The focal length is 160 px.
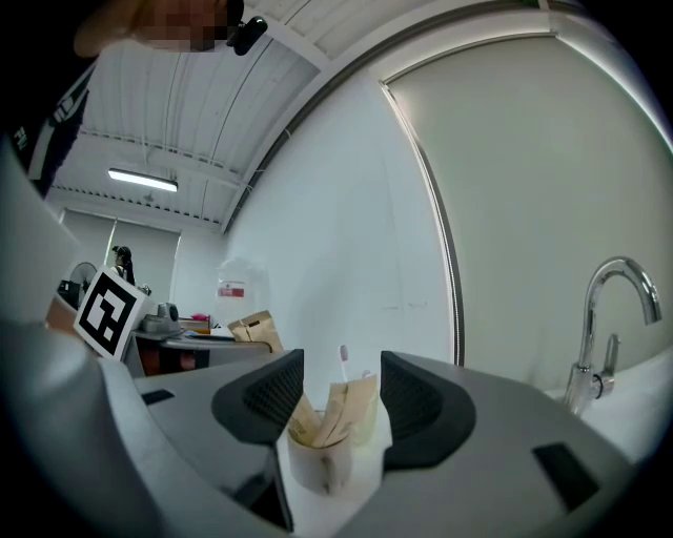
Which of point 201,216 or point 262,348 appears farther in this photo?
point 201,216

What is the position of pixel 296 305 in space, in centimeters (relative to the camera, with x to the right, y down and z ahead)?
(-18.6, 15.7, 67.9)

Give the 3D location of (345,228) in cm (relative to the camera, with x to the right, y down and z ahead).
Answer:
(2.5, -14.0, 52.9)

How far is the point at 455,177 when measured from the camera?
441mm

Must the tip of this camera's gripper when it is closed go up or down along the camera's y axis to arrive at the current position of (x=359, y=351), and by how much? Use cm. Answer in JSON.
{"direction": "down", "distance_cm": 17.4}

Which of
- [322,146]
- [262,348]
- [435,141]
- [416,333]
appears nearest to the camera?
[262,348]

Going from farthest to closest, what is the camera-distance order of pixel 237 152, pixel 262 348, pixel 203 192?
pixel 203 192 > pixel 237 152 > pixel 262 348

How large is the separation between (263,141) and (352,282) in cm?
188.9

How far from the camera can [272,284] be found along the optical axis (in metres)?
0.89

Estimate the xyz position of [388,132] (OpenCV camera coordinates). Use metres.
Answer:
(0.184, -0.501, 0.460)

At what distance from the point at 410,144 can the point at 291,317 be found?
2.658 ft

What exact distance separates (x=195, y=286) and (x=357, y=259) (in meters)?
3.91

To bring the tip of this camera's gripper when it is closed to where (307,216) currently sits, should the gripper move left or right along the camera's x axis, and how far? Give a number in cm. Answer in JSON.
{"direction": "left", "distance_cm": 13.8}

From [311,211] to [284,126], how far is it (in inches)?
52.25

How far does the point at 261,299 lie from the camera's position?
994 mm

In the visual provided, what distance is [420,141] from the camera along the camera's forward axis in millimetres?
550

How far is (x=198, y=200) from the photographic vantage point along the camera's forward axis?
2330 mm

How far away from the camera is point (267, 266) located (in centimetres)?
99.5

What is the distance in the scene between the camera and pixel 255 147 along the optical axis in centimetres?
156.6

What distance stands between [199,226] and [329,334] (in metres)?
4.15

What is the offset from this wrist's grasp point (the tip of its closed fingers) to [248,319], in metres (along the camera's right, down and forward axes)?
(-0.091, 0.002, 0.050)

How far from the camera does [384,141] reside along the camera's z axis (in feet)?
1.54

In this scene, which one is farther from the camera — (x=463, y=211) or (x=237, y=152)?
(x=237, y=152)

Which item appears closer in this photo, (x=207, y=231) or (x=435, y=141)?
(x=435, y=141)

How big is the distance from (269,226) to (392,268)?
1012mm

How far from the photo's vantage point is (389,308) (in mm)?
374

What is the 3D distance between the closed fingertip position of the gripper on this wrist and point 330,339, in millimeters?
423
